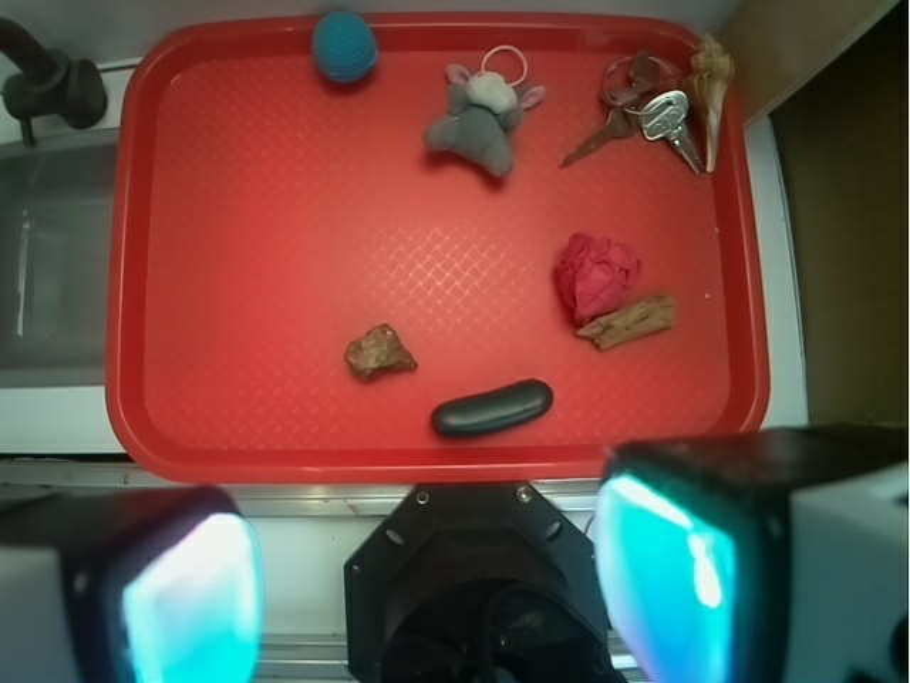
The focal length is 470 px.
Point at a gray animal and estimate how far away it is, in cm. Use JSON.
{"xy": [481, 123], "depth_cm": 27.8}
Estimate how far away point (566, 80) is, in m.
0.311
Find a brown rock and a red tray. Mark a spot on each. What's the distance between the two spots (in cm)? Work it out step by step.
Brown rock: at (381, 353), depth ≈ 28.0 cm
Red tray: at (256, 285), depth ≈ 29.5 cm
Difference in the image plane ≈ 9.2 cm
Depth difference = 29.5 - 28.0 = 1.5 cm
Distance = √(difference in the image plane² + depth difference²) = √(9.2² + 1.5²) = 9.3 cm
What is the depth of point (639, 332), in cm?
29.2
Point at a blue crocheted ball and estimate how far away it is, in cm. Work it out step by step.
Pixel: (346, 46)
Opposite edges: (312, 48), (377, 48)
Apparent span = 377 - 312 = 65 px
True span ≈ 4.1 cm
Distance from the camera = focal length · true span / apparent span = 470 · 4.1 / 65 = 29.6 cm
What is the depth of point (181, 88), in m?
0.305
